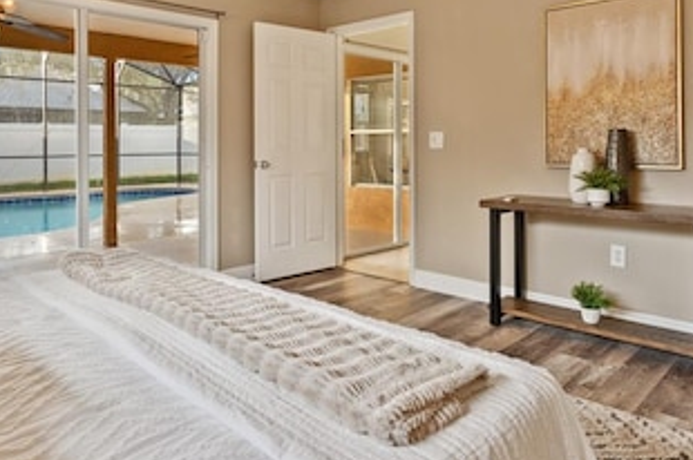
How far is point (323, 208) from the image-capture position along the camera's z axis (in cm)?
480

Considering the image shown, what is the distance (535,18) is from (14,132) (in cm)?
345

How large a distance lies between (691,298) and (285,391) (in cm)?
282

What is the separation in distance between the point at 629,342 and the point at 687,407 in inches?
24.8

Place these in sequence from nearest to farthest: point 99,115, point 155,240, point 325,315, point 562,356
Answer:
point 325,315 < point 562,356 < point 99,115 < point 155,240

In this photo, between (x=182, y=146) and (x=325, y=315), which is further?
(x=182, y=146)

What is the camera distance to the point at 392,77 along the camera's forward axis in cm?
596

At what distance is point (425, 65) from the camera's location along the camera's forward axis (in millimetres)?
4120

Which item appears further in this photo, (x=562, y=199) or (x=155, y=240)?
(x=155, y=240)

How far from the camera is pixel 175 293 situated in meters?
1.75

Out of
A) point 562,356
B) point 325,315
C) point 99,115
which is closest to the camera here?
point 325,315

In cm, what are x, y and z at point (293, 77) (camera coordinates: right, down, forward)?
(-44, -130, 440)

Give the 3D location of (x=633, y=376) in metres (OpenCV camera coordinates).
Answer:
(1.38, 0.67, 2.82)

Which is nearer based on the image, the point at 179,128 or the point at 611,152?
the point at 611,152

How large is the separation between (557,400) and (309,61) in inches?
146

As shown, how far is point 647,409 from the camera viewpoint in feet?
8.19

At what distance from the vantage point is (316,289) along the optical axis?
433cm

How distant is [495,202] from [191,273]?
6.77ft

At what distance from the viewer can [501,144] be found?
380 centimetres

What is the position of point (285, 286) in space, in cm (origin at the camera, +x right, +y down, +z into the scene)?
(-49, 40, 439)

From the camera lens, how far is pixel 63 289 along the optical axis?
201 centimetres

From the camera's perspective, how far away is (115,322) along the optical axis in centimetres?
164

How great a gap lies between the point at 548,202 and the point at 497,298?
67 centimetres
